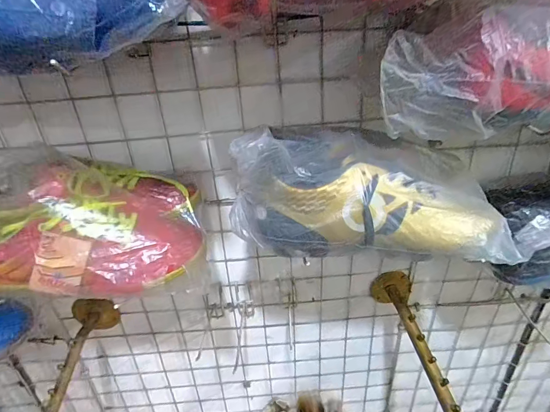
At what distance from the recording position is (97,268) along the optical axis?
306 mm

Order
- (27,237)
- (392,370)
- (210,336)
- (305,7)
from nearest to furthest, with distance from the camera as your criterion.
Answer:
(27,237) < (305,7) < (210,336) < (392,370)

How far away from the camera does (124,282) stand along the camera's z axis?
1.007ft

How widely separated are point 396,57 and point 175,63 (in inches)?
9.71

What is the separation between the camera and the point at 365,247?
31.6cm

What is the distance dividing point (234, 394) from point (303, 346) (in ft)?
0.634

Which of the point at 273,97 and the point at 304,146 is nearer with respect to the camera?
the point at 304,146

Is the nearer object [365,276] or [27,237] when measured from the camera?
[27,237]

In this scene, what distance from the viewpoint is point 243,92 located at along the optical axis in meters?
0.417

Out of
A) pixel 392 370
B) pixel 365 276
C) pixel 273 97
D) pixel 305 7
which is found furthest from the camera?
pixel 392 370

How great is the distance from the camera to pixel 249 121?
1.420 feet

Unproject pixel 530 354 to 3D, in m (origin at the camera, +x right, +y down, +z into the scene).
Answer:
(0.516, 0.299, 0.688)

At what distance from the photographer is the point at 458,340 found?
2.181 feet

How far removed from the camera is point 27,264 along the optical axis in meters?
0.310

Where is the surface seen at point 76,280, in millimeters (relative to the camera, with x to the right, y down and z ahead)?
(-184, 69, 323)

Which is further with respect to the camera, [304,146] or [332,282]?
[332,282]

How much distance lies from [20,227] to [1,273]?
4.4cm

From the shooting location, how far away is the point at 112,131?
431 millimetres

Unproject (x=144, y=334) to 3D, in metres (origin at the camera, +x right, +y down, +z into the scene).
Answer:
(-0.232, 0.228, 0.618)

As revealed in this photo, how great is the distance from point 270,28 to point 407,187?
23.2 cm

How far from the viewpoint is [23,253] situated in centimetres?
30.8

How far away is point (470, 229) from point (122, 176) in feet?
1.203

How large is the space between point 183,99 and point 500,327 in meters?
0.689
